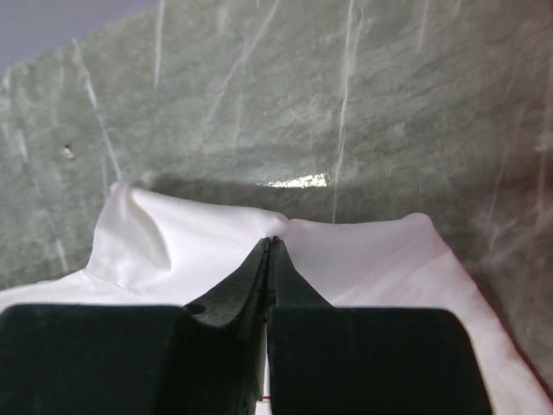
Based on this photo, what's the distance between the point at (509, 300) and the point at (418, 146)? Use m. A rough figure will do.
0.11 meters or so.
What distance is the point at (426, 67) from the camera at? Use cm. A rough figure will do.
Looks like 20 centimeters.
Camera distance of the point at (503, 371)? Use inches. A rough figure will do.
Close to 8 inches.
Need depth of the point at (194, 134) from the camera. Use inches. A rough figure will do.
I'd say 10 inches.
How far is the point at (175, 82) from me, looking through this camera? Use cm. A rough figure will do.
I'd say 26 centimeters.
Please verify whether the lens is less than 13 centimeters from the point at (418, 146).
no
